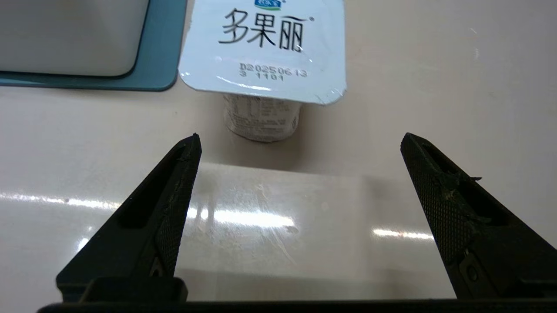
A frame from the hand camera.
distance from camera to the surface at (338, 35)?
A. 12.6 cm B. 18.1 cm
A.
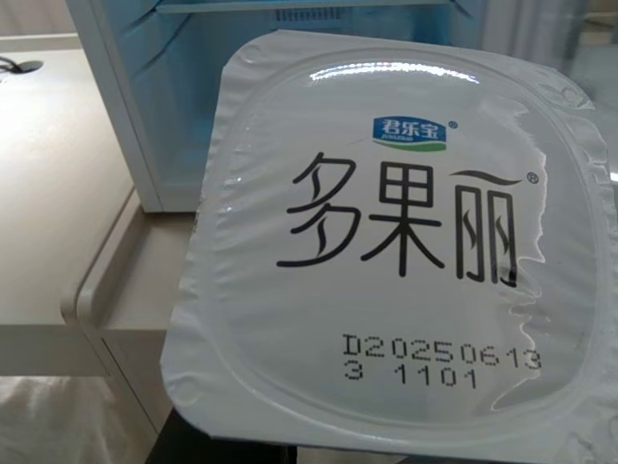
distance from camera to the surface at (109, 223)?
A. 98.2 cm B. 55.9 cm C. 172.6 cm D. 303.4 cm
B.
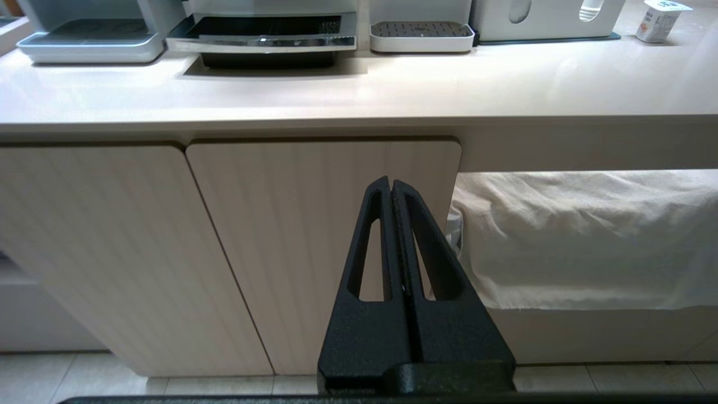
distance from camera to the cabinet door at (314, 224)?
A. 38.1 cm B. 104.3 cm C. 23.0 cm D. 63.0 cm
D.
